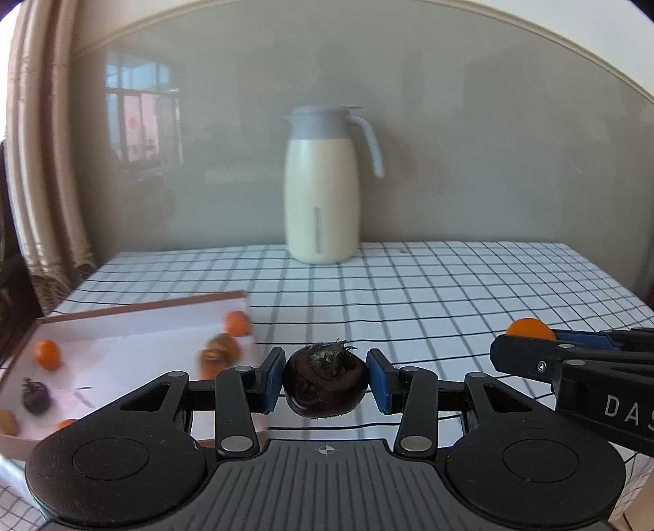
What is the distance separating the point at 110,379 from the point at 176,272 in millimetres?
278

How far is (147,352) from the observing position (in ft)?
1.04

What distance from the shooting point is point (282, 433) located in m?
0.24

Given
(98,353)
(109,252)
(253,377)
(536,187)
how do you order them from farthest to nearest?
(109,252) → (536,187) → (98,353) → (253,377)

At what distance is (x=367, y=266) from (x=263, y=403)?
439mm

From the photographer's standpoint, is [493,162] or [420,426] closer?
[420,426]

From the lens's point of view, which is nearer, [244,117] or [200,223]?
[244,117]

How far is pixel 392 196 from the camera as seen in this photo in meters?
0.59

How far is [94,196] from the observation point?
0.56 meters

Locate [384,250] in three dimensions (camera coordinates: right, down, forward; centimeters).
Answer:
(11.3, -6.1, 58.6)

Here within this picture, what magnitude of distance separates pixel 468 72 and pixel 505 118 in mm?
130

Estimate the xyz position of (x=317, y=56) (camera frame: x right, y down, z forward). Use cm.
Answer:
(-1.7, -43.1, 46.7)

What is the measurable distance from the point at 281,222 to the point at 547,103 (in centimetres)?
69.6

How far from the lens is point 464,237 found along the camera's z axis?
63.6 cm

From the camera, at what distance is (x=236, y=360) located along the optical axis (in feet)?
1.00

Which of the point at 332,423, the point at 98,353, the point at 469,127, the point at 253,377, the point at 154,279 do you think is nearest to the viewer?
the point at 253,377

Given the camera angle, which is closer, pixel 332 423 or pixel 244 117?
pixel 332 423

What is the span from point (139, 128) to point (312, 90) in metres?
0.38

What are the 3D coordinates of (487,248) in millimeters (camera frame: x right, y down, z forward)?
(348, -72, 594)

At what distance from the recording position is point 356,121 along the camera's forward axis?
0.45 m

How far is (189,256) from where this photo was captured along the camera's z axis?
22.69 inches

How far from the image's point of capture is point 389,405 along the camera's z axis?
0.10 metres
